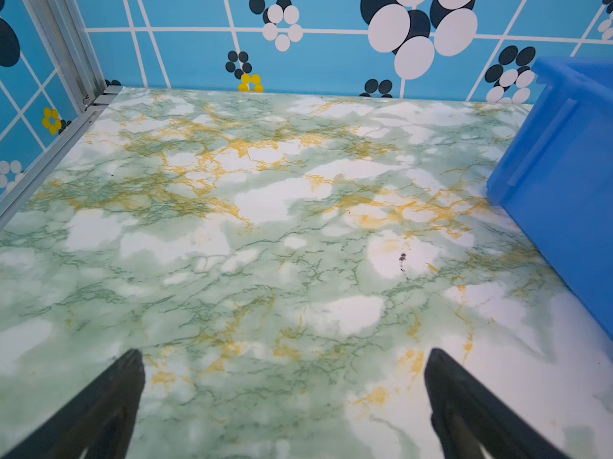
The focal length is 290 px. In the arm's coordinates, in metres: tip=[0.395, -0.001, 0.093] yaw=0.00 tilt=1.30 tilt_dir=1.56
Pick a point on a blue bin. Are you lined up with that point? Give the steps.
Blue bin: at (583, 178)
Going straight down, the gripper lands at: (269, 431)
Gap right in the picture: about 0.213 m
Gap up in the picture: about 0.120 m
Picture right, in the arm's axes = (cos(yaw), sin(yaw)) = (cos(0.00), sin(0.00)) = (1.000, 0.000)
Picture up, in the arm's axes = (-sin(yaw), cos(yaw)) = (0.000, 1.000)
Move = gap right * picture right + gap up * picture up = 0.213 * (1.000, 0.000) + 0.120 * (0.000, 1.000) = (0.213, 0.120) m
Target = tip + move = (0.395, -0.001) + (0.213, 0.120) = (0.608, 0.119) m
Length of the move = sqrt(0.213^2 + 0.120^2) = 0.244 m
Lined up (within 0.02 m)? 0.244 >= 0.02, so no
